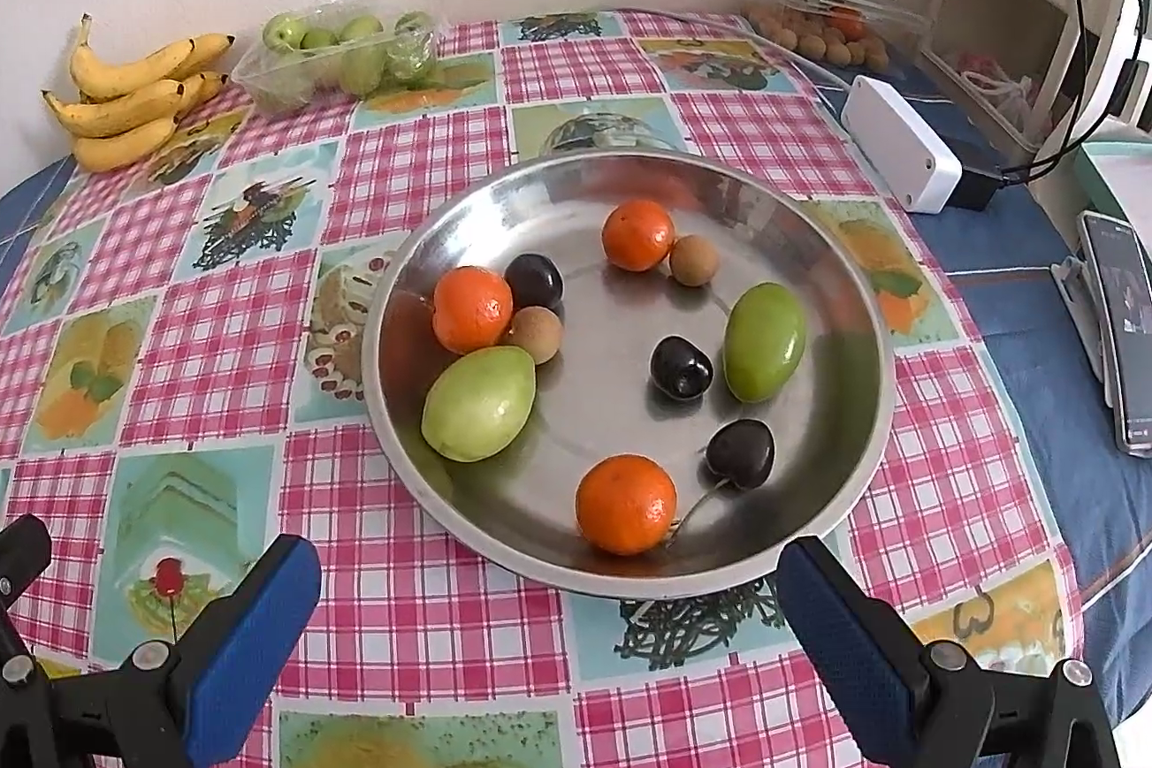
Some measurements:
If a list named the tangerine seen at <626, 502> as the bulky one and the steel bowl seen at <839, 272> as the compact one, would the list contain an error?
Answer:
Yes.
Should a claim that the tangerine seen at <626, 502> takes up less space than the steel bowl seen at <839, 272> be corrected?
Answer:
No.
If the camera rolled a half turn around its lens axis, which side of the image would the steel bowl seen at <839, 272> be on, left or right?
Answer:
Left.
